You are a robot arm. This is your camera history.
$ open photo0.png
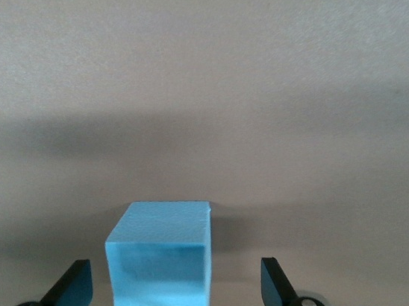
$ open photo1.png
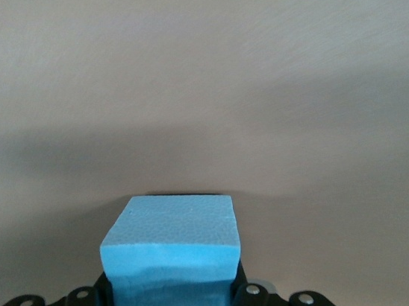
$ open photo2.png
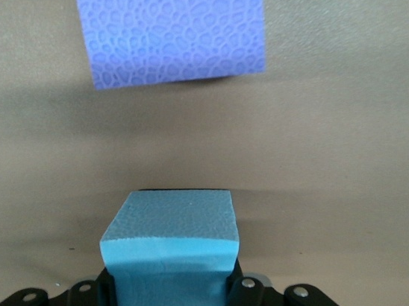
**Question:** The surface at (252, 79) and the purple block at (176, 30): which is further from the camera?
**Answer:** The surface at (252, 79)

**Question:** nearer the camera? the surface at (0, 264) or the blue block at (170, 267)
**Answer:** The blue block at (170, 267)

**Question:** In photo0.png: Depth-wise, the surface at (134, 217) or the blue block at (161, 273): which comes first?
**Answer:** The blue block at (161, 273)

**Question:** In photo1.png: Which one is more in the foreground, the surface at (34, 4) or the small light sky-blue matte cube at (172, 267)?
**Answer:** The small light sky-blue matte cube at (172, 267)

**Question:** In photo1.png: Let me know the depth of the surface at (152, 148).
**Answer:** 17.6 cm

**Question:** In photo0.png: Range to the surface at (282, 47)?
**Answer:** 18.8 cm

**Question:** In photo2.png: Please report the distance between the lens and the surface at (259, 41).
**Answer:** 10.8 cm

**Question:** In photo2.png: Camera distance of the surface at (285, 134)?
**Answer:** 16.1 cm

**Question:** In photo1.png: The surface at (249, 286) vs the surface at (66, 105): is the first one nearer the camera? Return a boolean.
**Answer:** True

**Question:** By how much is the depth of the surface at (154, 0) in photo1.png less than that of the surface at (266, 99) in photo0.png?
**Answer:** 3.8 cm

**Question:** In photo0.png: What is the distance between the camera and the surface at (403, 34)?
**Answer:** 18.3 cm

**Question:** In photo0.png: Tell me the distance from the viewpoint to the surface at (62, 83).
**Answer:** 20.2 cm

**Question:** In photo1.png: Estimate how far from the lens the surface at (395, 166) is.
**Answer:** 17.6 cm

